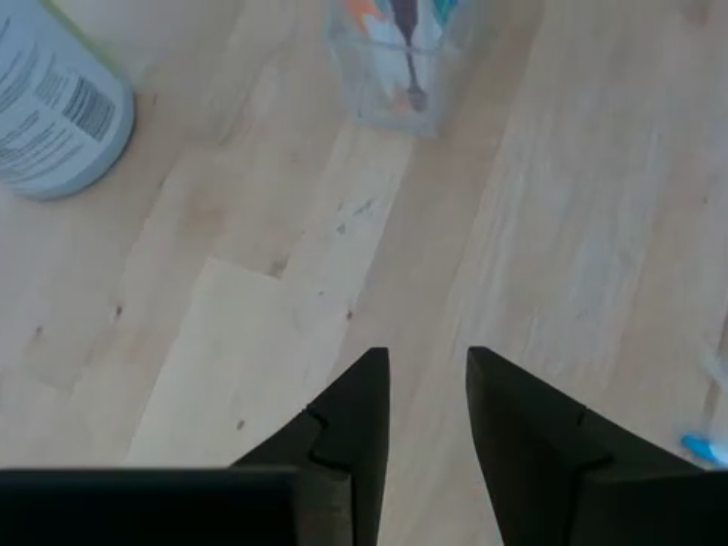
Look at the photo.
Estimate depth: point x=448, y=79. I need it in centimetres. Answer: 29.7
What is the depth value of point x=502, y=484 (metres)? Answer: 0.082
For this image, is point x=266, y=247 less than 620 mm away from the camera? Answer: yes
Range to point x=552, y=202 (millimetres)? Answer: 273
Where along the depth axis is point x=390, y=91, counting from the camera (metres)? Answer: 0.301
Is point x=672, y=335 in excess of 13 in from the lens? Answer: no
